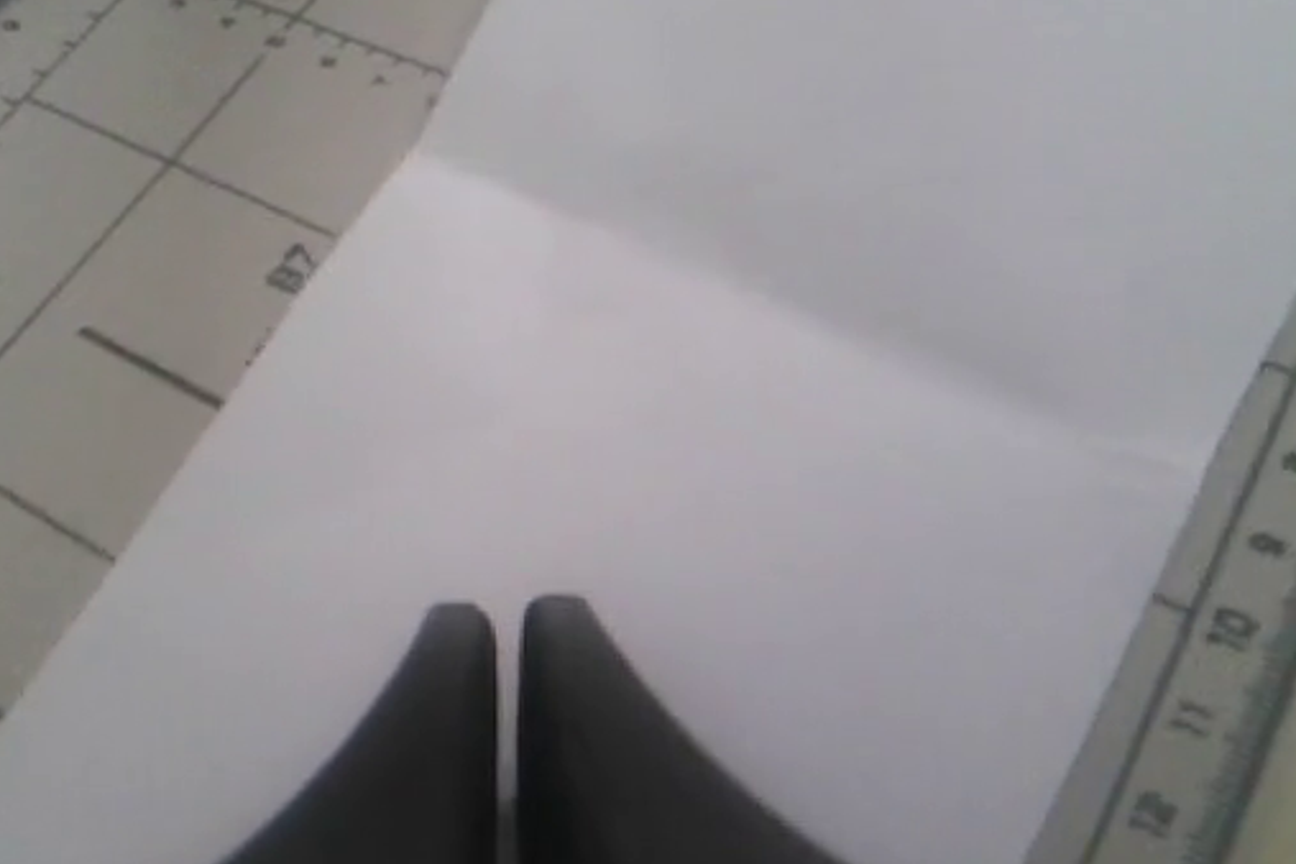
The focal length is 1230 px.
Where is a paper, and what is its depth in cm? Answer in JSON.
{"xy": [809, 302], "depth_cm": 14.9}
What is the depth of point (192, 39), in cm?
18.9
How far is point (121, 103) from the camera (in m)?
0.19
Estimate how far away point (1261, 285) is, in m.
0.14
